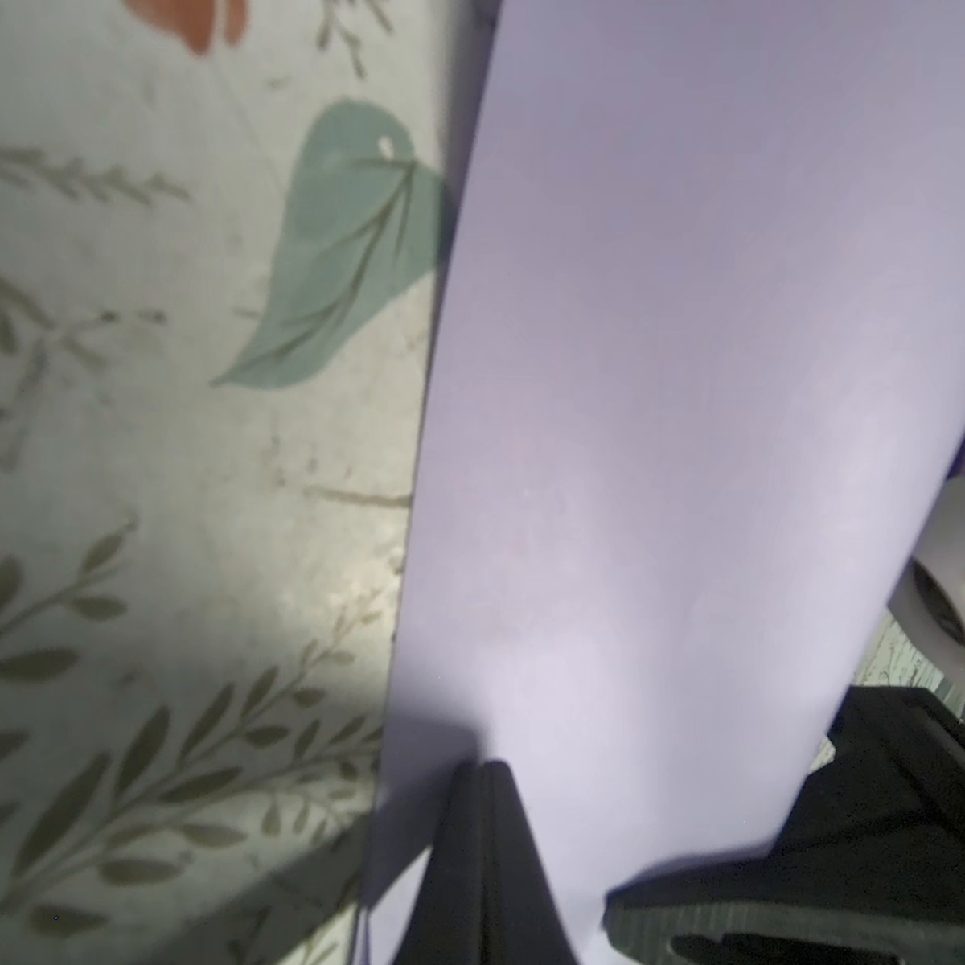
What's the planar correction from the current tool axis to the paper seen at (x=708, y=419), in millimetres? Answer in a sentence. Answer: The in-plane displacement from the gripper axis to the paper seen at (x=708, y=419) amounts to 33 millimetres right and 60 millimetres up.
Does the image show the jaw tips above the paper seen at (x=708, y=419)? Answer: No.
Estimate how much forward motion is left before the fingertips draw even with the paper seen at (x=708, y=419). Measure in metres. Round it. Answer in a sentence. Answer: The approach depth from the fingertips to the paper seen at (x=708, y=419) is about 0.01 metres.
